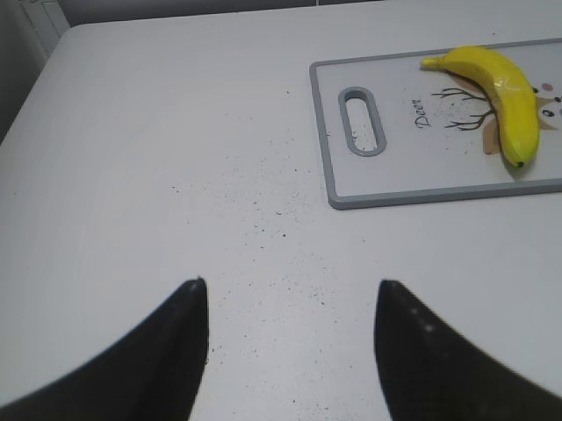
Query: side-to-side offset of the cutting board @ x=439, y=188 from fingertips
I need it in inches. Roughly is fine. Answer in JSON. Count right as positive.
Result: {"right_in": 6}
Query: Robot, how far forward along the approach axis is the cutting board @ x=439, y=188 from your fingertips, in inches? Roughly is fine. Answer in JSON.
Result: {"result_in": 11}
